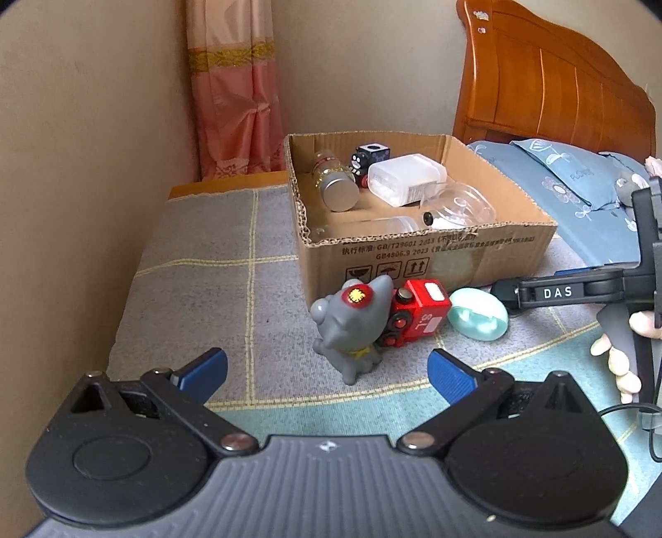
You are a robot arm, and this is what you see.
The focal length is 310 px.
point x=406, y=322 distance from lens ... 21 cm
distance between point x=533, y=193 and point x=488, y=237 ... 67 cm
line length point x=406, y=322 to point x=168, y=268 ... 24 cm
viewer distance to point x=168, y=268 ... 29 cm
